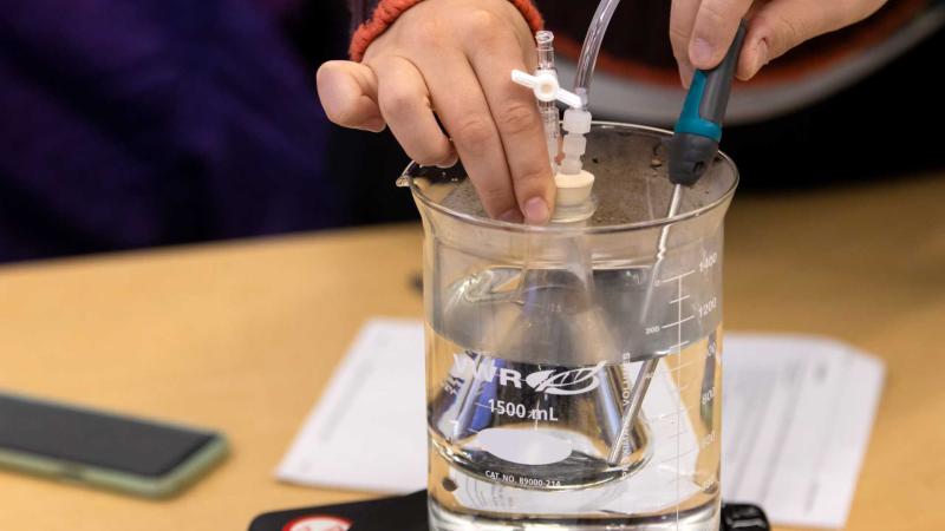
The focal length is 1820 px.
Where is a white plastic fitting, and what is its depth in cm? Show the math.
Position in the image: (546, 87)
Edges: (512, 71), (582, 104)
Span in pixels = √((582 - 512)² + (104 - 71)²) = 77 px
Real span ≈ 3.1 cm
Distance from the camera = focal length · real span / span in pixels = 1820 · 3.1 / 77 = 73.3 cm
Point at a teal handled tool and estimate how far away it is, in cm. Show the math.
Position in the image: (683, 174)
Edges: (612, 464), (743, 21)
Span in pixels = √((743 - 612)² + (464 - 21)²) = 462 px
Real span ≈ 18.0 cm
Distance from the camera = focal length · real span / span in pixels = 1820 · 18.0 / 462 = 70.9 cm
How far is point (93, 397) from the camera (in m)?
0.993
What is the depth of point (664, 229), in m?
0.705
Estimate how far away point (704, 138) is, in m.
0.709
